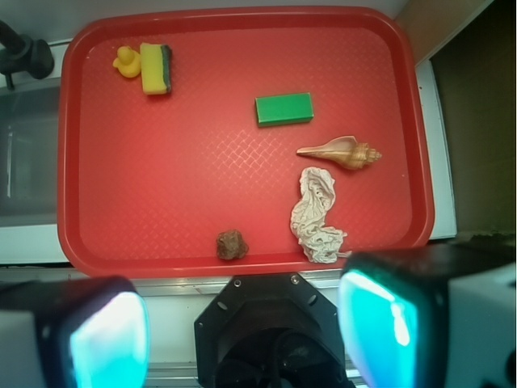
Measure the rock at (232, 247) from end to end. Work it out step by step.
Real span ≈ 2.9 cm
Opposite edges: (232, 229), (232, 259)
Apparent span = 259 - 229 = 30 px
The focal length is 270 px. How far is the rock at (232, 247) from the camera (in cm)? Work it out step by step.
Distance = focal length * real span / apparent span = 270 * 2.9 / 30 = 26.1 cm
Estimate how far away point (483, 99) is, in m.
0.27
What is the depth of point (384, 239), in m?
0.30
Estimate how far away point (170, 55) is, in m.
0.30
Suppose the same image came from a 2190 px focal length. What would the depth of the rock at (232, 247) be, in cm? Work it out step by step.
Distance = focal length * real span / apparent span = 2190 * 2.9 / 30 = 211.7 cm
